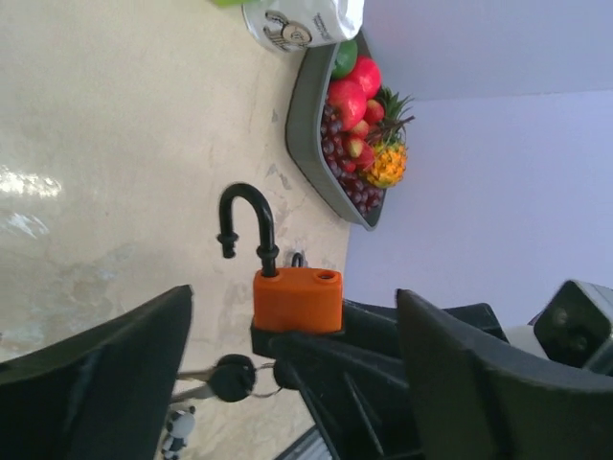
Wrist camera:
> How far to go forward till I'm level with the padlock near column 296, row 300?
1.0 centimetres
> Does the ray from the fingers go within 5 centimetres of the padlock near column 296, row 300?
yes
